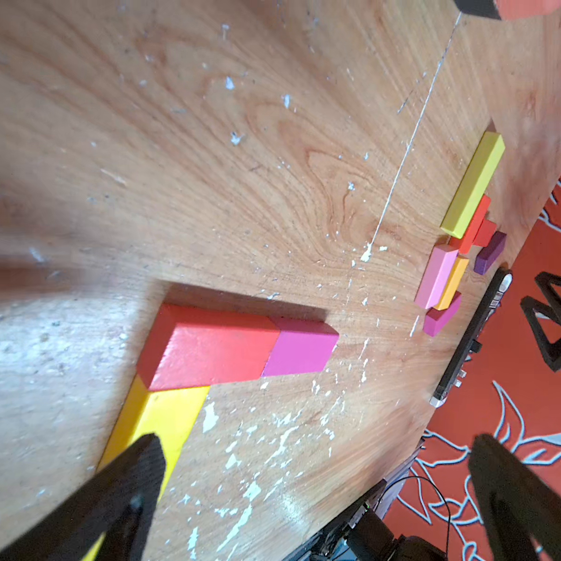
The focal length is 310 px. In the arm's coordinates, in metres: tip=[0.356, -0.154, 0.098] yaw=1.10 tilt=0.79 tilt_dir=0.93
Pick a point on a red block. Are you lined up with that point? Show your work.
Red block: pixel (204, 347)
Spot straight below the gripper: (207, 336)
Gap right in the image ≈ -0.002 m
Gap up in the image ≈ -0.005 m
Image right, in the arm's axes = (cos(yaw), sin(yaw)) = (cos(1.10), sin(1.10)) = (0.454, 0.891)
Image up, in the arm's axes = (-sin(yaw), cos(yaw)) = (-0.891, 0.454)
Move = gap right × image right + gap up × image up = -0.002 × (0.454, 0.891) + (-0.005) × (-0.891, 0.454) = (0.004, -0.004) m
Target = tip + move = (0.356, -0.154) + (0.004, -0.004) = (0.360, -0.158) m
Length of the move = √(0.004² + (-0.004)²) = 0.006 m
Lined up (within 0.02 m)? 0.006 < 0.02, so yes
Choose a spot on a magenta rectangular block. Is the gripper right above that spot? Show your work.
Magenta rectangular block: pixel (445, 254)
Spot straight below the gripper: (207, 336)
Gap right in the image ≈ 0.235 m
Gap up in the image ≈ -0.060 m (measured parallel to the ground, though from here the point appears above the landing spot)
Image right, in the arm's axes = (cos(yaw), sin(yaw)) = (cos(1.10), sin(1.10)) = (0.454, 0.891)
Image up, in the arm's axes = (-sin(yaw), cos(yaw)) = (-0.891, 0.454)
Move = gap right × image right + gap up × image up = 0.235 × (0.454, 0.891) + (-0.060) × (-0.891, 0.454) = (0.160, 0.182) m
Target = tip + move = (0.356, -0.154) + (0.160, 0.182) = (0.516, 0.028) m
Length of the move = √(0.160² + 0.182²) = 0.242 m
Lined up (within 0.02 m)? 0.242 ≥ 0.02, so no
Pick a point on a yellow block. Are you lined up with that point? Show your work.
Yellow block: pixel (492, 147)
Spot straight below the gripper: (207, 336)
Gap right in the image ≈ 0.279 m
Gap up in the image ≈ 0.024 m
Image right, in the arm's axes = (cos(yaw), sin(yaw)) = (cos(1.10), sin(1.10)) = (0.454, 0.891)
Image up, in the arm's axes = (-sin(yaw), cos(yaw)) = (-0.891, 0.454)
Move = gap right × image right + gap up × image up = 0.279 × (0.454, 0.891) + 0.024 × (-0.891, 0.454) = (0.105, 0.259) m
Target = tip + move = (0.356, -0.154) + (0.105, 0.259) = (0.461, 0.105) m
Length of the move = √(0.105² + 0.259²) = 0.279 m
Lined up (within 0.02 m)? 0.279 ≥ 0.02, so no
